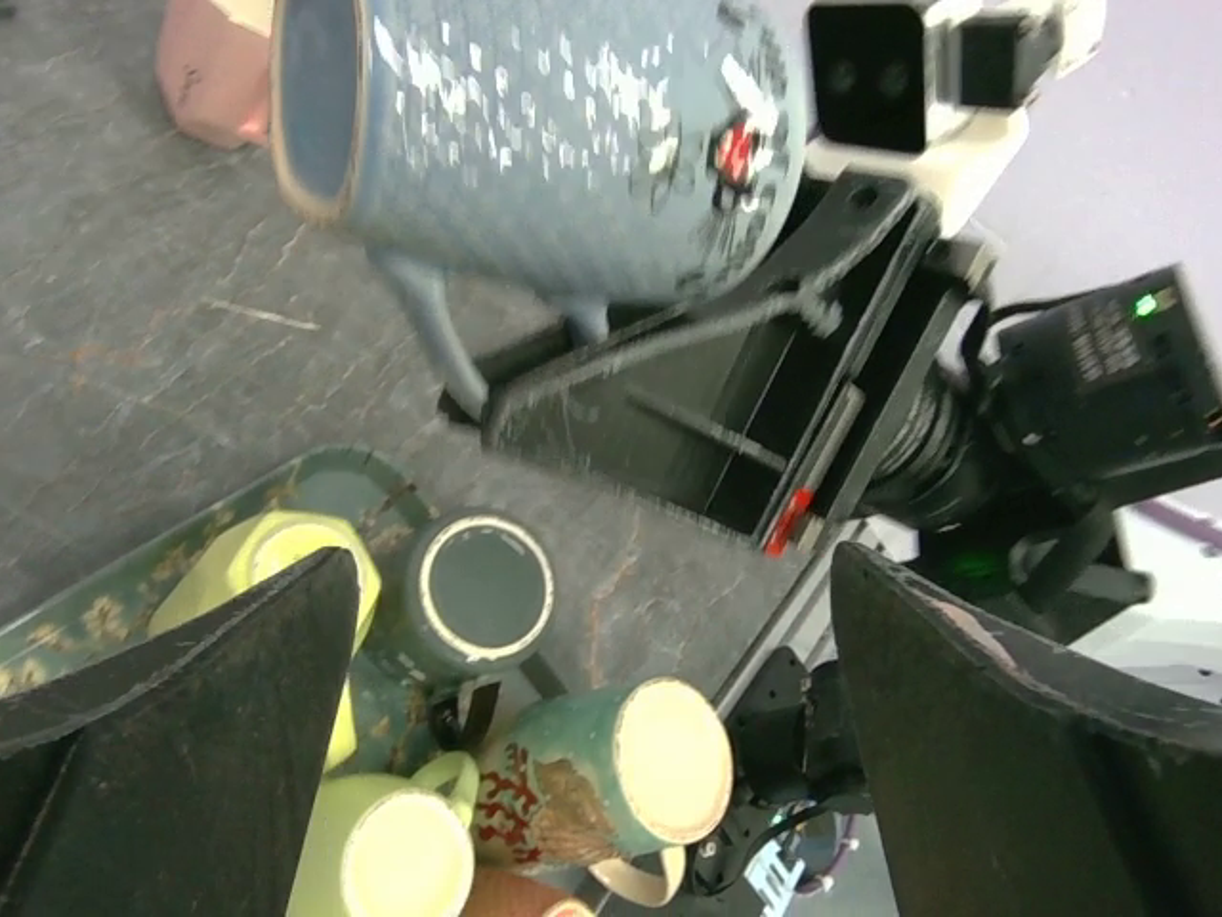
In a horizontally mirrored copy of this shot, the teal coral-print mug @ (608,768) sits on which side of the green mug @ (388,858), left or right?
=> Left.
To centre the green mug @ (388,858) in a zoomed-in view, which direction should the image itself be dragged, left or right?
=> Right.
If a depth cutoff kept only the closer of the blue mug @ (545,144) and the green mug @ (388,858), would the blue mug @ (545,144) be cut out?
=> No.
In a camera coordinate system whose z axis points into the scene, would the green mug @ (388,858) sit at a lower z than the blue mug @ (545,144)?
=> No.
